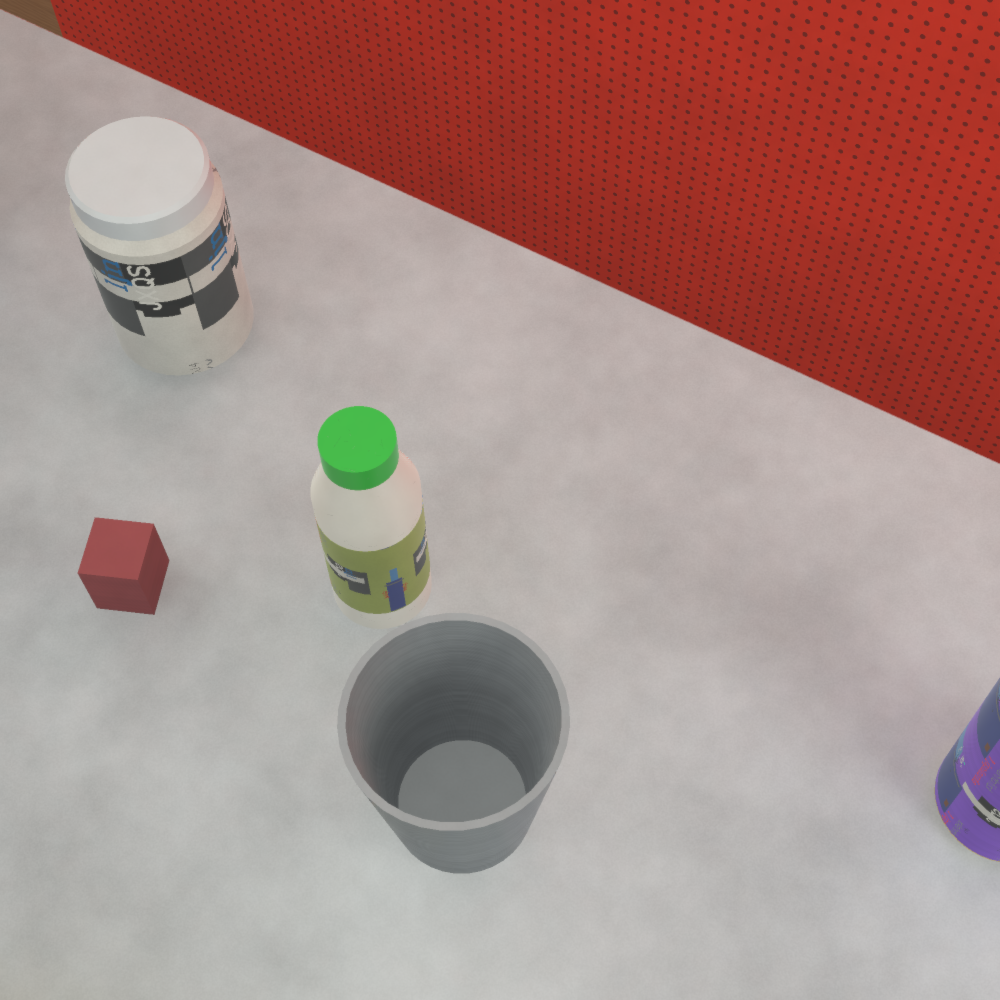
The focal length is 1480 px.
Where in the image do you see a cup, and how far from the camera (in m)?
(455, 736), 0.618 m

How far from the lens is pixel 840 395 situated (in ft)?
2.337

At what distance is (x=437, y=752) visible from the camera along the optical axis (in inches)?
24.35

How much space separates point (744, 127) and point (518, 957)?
591 millimetres

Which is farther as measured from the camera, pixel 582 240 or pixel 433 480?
pixel 582 240

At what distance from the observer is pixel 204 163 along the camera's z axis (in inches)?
25.23

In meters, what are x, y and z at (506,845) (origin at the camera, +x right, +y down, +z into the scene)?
(0.002, 0.132, 0.568)

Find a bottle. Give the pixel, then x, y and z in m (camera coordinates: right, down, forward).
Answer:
(370, 519), at (-0.050, 0.008, 0.576)

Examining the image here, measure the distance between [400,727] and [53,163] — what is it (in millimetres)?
394

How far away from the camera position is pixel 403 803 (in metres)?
0.608

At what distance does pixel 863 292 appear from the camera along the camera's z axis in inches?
40.40

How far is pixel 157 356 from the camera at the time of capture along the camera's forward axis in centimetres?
70.4

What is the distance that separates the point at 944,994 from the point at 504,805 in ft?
0.606

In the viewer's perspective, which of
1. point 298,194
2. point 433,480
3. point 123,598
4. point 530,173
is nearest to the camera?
point 123,598

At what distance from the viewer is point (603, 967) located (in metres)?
0.577

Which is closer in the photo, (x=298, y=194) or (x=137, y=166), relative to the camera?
(x=137, y=166)

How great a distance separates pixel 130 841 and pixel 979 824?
33.8cm

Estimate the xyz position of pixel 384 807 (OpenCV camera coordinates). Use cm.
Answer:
(-4.0, 10.7, 51.5)

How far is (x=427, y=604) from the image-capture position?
25.91 inches
